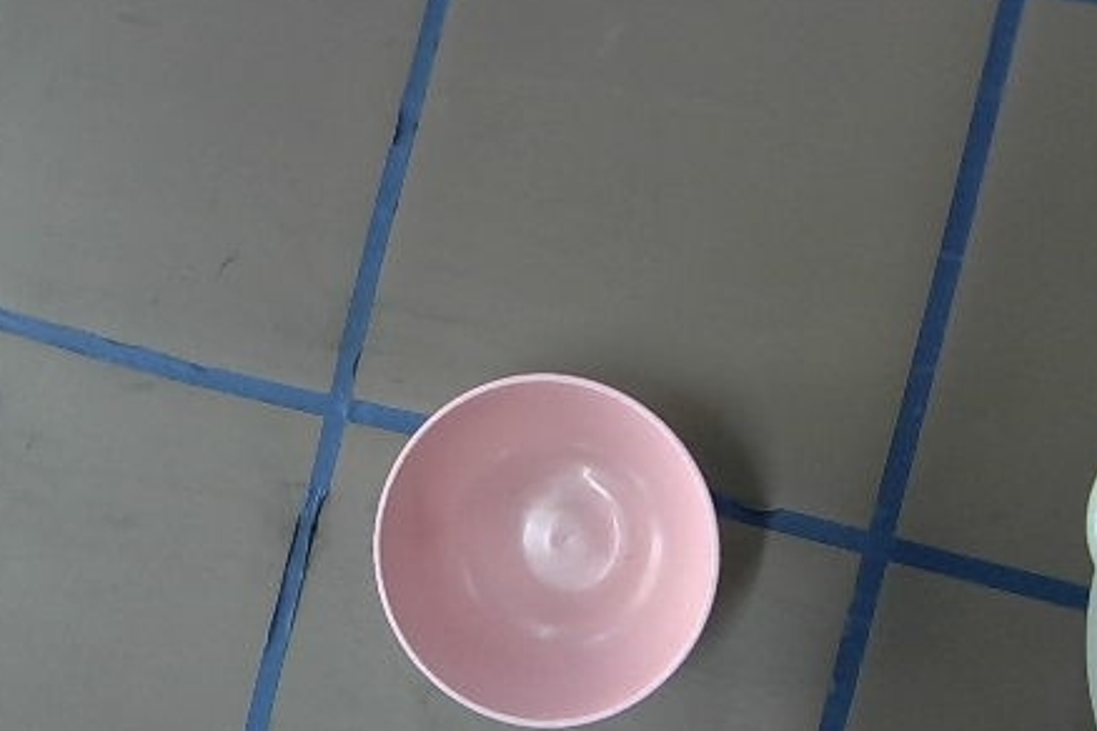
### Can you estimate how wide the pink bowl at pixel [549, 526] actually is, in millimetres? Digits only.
134

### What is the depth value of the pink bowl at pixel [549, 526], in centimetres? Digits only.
49.1

